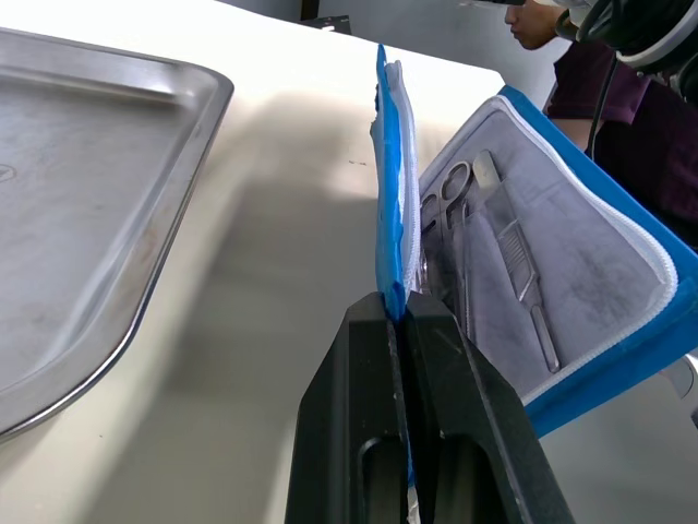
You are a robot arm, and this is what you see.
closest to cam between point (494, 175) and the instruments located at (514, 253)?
instruments located at (514, 253)
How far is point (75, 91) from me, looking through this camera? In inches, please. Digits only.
11.7
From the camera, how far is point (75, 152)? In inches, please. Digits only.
9.2
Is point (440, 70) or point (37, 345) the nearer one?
point (37, 345)
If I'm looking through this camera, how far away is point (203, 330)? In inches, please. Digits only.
6.0
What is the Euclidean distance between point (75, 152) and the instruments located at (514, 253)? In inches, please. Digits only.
9.2
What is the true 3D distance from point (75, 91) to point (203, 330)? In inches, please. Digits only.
9.8
